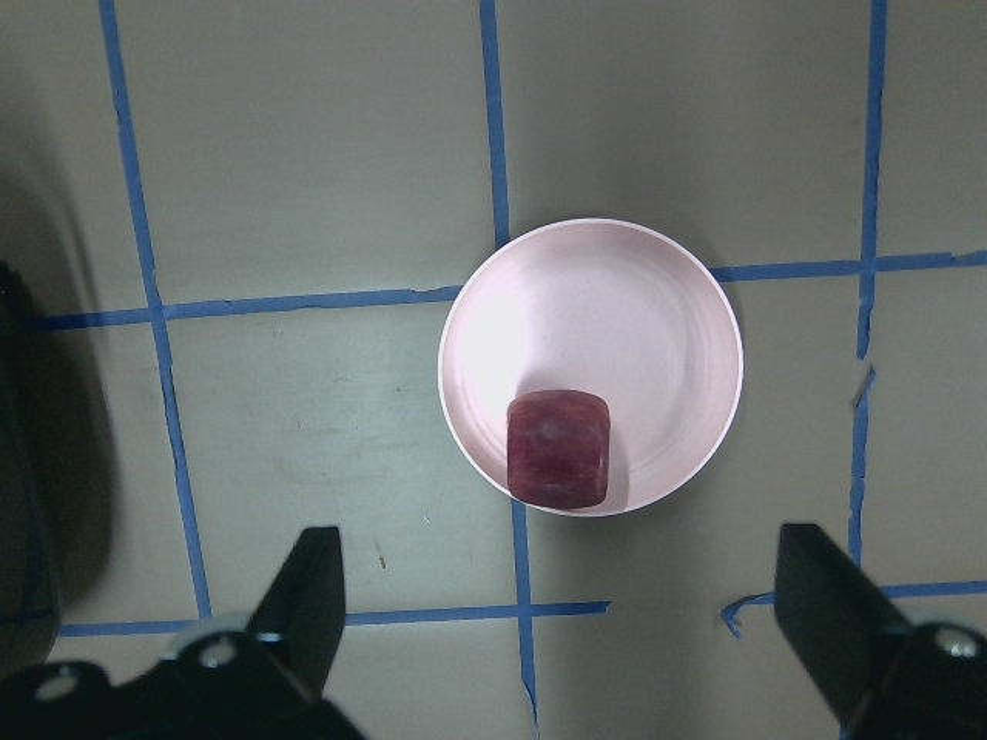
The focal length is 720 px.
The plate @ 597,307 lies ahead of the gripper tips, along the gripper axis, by 33.0 cm.
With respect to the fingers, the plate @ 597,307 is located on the right.
